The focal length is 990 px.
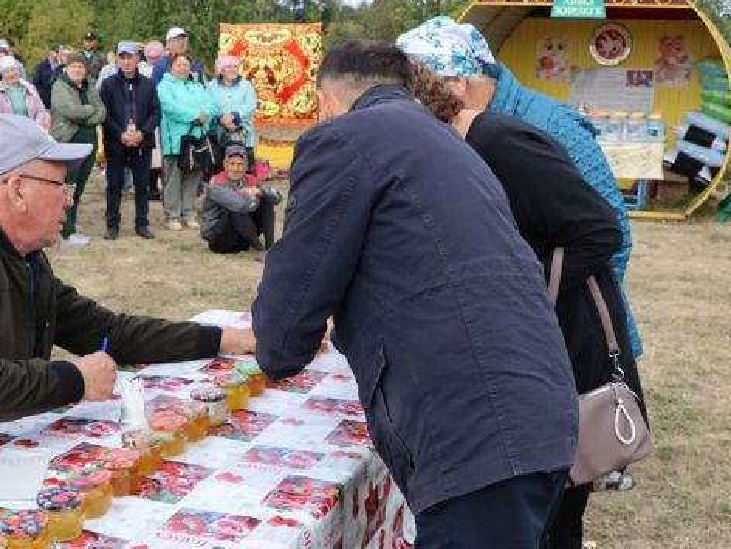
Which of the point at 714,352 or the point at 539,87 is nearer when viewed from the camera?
the point at 714,352

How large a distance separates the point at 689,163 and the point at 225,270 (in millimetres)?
6555

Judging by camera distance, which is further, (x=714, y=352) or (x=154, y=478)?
(x=714, y=352)

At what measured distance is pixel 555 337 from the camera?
191cm

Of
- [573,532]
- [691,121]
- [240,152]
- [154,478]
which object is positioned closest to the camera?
[154,478]

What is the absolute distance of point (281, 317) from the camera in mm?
1899

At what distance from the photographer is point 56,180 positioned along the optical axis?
241 cm

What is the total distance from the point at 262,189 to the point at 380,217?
6.94m

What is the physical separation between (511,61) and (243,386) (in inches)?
445

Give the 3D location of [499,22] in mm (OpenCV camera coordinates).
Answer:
(1696, -3196, 12666)

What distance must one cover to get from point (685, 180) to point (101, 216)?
7076 mm

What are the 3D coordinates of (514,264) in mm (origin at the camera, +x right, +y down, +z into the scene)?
(273, -19, 1839)

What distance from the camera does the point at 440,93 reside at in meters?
2.30

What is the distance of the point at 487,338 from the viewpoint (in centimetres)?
177

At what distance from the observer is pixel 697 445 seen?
4.83 metres

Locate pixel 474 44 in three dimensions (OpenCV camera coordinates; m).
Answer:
(0.30, -0.62, 2.70)

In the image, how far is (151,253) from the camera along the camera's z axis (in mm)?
8631

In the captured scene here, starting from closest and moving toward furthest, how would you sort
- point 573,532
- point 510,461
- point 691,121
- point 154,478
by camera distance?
point 510,461 < point 154,478 < point 573,532 < point 691,121

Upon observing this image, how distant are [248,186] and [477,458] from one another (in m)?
7.07

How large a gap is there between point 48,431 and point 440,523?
105cm

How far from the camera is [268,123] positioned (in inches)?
540

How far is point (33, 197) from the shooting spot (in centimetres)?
235
